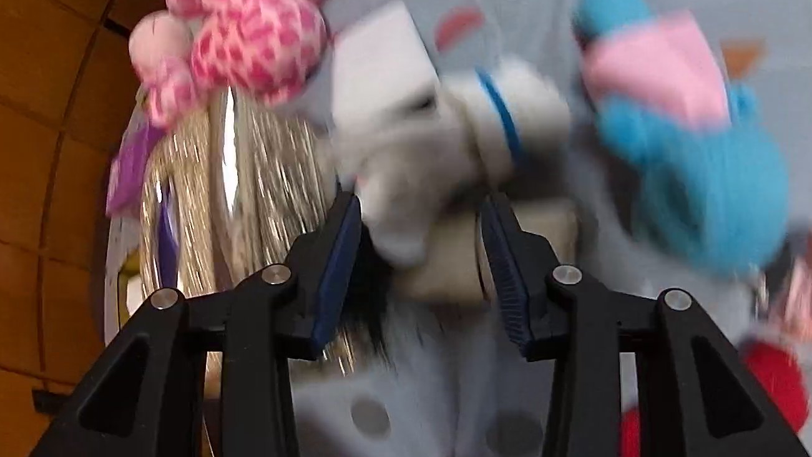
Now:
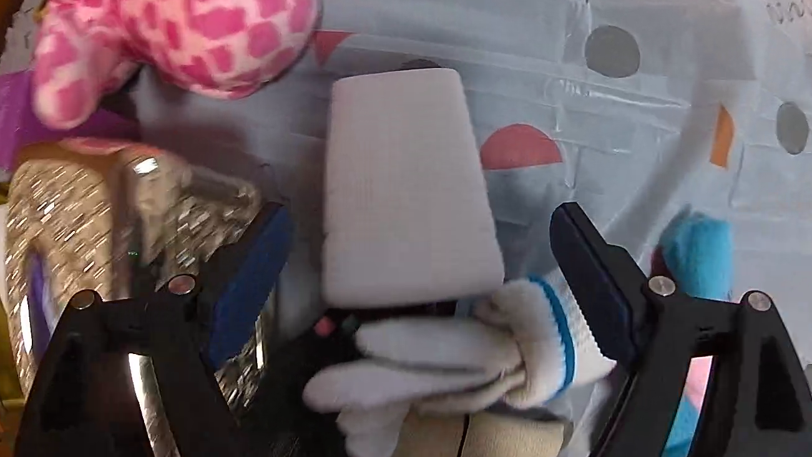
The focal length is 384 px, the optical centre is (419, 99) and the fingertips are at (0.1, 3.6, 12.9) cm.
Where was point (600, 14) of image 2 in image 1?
out of view
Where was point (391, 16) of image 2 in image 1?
[368, 4]
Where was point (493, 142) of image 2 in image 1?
[441, 31]
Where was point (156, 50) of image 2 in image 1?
[231, 75]
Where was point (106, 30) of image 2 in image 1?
[197, 85]
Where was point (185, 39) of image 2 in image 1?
[243, 52]
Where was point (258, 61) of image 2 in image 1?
[290, 52]
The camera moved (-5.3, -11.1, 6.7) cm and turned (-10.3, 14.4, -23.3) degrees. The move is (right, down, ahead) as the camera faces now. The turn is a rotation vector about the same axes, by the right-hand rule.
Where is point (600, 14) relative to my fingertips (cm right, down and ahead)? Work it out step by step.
In image 1: out of view, so can't triangulate
Depth by eye: about 18.5 cm
Right of the camera: about 9.6 cm
Down from the camera: about -4.5 cm
Offset = (right, down, depth) - fingertips = (9.6, -4.5, 18.5) - (0.1, 3.6, 12.9) = (9.5, -8.1, 5.6) cm
Would the fingertips close on that exact spot? no
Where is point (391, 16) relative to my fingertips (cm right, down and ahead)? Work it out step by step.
In image 1: (368, 4)
Lens distortion: small
Corrected for the turn = (368, 4) rotated by (10.3, -14.4, 23.3) degrees = (323, -115)
Parallax in y = -115 - 16 = -131 px
Pixels from centre = -115 - 99 = -214 px
Depth = (focal length * move down - pixels from centre * move ahead) / parallax = (384 * (-11.1) - (-214) * 6.7) / (-131) = (-4262.4 - (-1433.8)) / (-131) = -2828.6 / (-131) = 21.6 cm
Right of the camera = (x - centre x) * depth / focal length = (391 - 419) * 21.6 / 384 = -1.6 cm
Down from the camera = (y - centre y) * depth / focal length = (16 - 99) * 21.6 / 384 = -4.7 cm
Offset = (right, down, depth) - fingertips = (-1.6, -4.7, 21.6) - (0.1, 3.6, 12.9) = (-1.7, -8.3, 8.7) cm
Would the fingertips close on that exact spot? no
